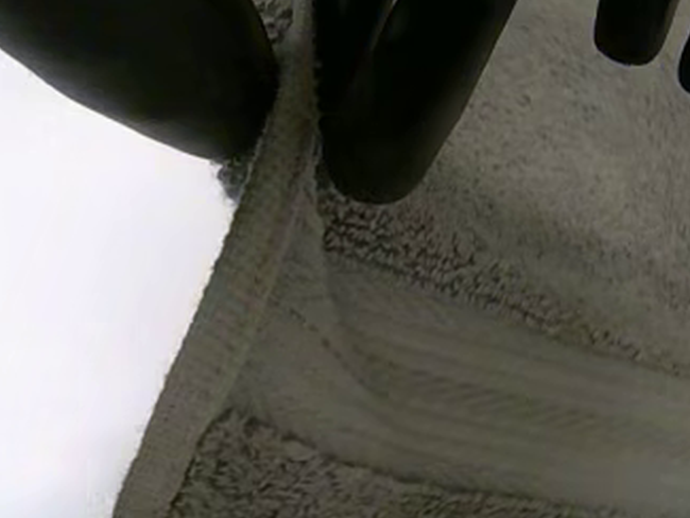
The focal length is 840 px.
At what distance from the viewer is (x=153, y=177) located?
0.793 feet

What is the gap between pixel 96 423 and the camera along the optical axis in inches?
8.05

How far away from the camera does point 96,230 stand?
0.231 m

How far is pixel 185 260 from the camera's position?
9.01 inches

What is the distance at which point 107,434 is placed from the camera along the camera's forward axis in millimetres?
203

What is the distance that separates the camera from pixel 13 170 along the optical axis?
239 mm

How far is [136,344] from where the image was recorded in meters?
0.216
